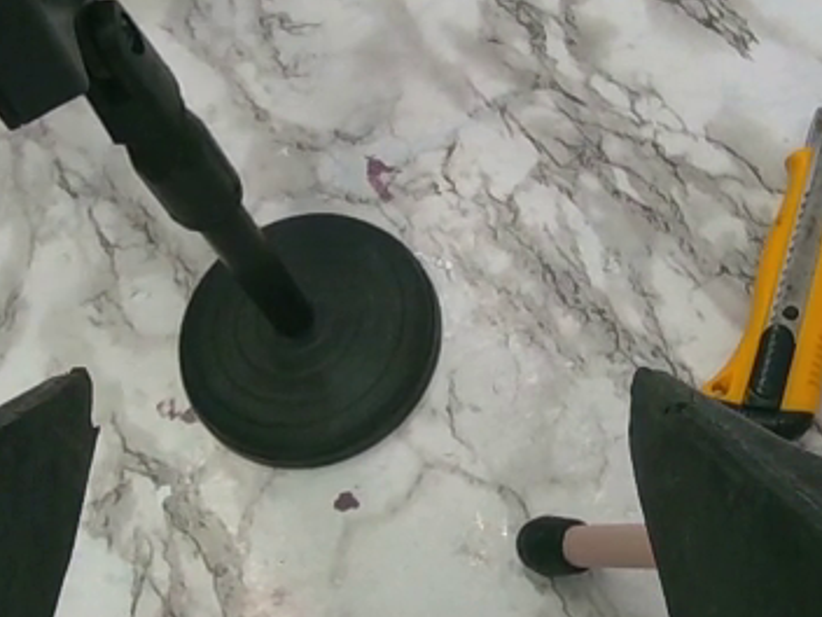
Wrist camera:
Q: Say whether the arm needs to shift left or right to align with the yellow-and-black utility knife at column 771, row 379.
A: right
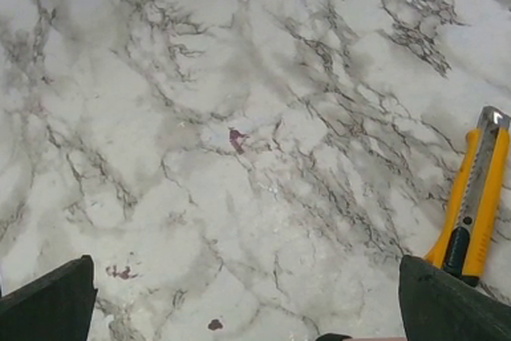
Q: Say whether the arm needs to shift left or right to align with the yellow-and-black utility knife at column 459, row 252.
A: right
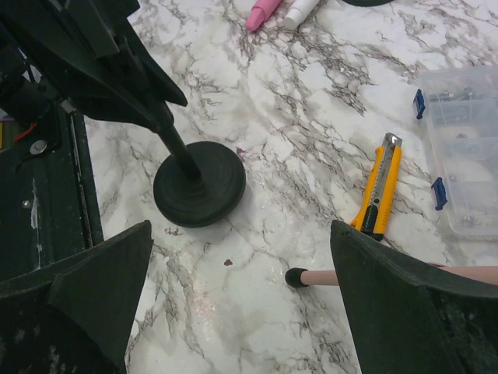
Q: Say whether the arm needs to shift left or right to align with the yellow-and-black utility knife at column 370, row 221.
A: right
